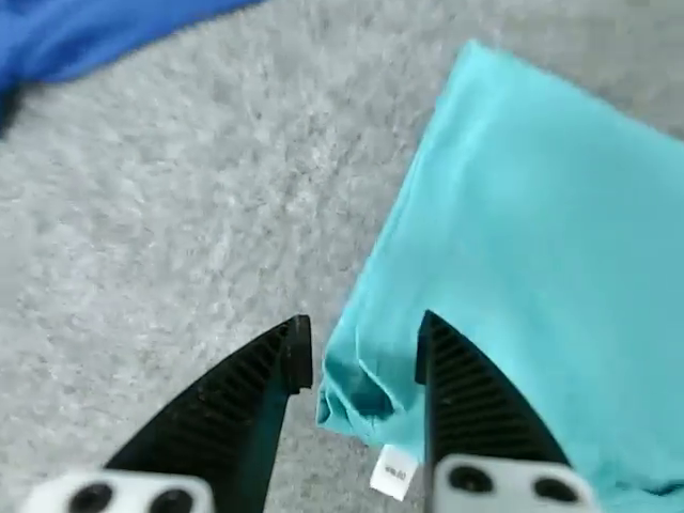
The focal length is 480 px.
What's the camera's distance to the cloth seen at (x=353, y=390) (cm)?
17.5
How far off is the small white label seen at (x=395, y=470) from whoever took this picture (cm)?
19.9
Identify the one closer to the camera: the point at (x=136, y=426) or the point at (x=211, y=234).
point at (x=211, y=234)
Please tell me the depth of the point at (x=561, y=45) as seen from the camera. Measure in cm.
15.4
